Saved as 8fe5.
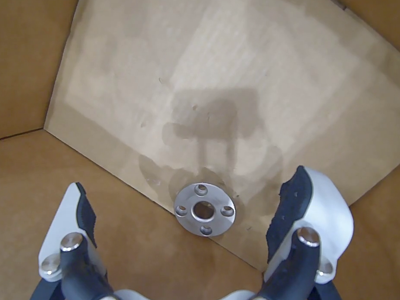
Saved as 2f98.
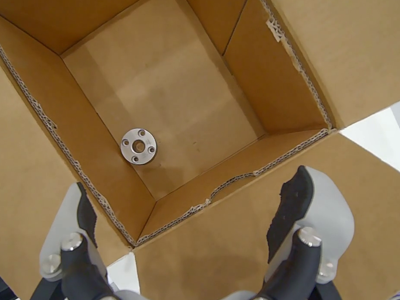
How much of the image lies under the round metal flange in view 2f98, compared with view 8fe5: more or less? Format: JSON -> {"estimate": "more"}
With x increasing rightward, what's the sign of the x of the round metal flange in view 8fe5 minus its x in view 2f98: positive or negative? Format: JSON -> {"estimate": "positive"}
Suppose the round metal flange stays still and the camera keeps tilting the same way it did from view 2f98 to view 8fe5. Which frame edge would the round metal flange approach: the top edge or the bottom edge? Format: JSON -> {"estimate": "the bottom edge"}
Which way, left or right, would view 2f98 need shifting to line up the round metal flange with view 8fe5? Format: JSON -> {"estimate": "right"}
